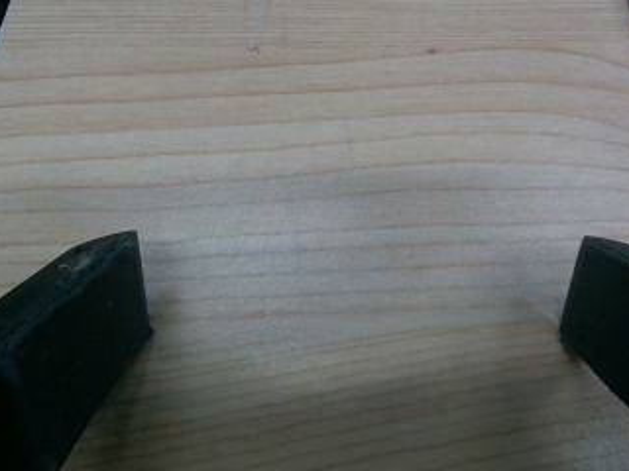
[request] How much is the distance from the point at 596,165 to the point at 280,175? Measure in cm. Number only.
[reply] 8.5
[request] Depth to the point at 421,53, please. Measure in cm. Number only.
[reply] 13.1
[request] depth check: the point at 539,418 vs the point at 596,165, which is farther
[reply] point at 596,165
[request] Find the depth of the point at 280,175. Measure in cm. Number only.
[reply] 11.3
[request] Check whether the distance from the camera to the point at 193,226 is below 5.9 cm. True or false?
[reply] False
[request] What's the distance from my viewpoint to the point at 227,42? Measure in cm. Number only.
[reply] 13.3
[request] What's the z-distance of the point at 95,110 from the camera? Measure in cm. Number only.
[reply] 12.1
